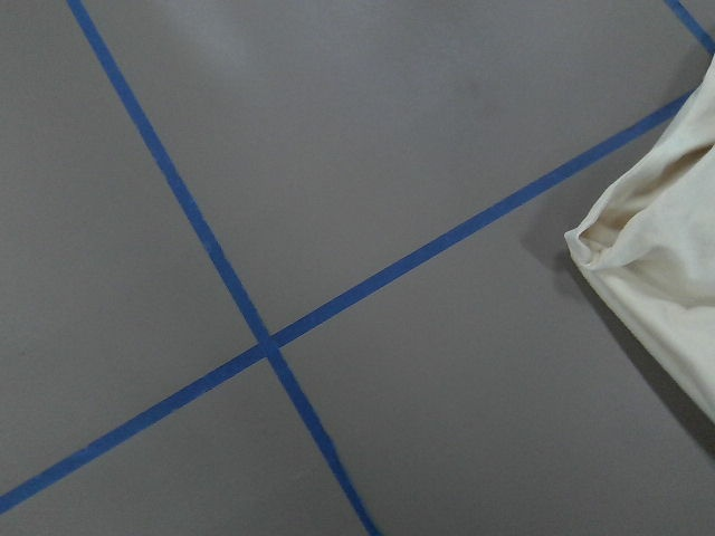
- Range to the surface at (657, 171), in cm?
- 36.8 cm, roughly.
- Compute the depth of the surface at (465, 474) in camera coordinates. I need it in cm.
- Estimated at 32.9 cm.
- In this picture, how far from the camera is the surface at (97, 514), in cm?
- 32.4 cm from the camera.
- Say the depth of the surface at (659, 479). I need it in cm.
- Depth: 32.9 cm.
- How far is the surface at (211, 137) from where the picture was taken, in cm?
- Depth: 37.6 cm.
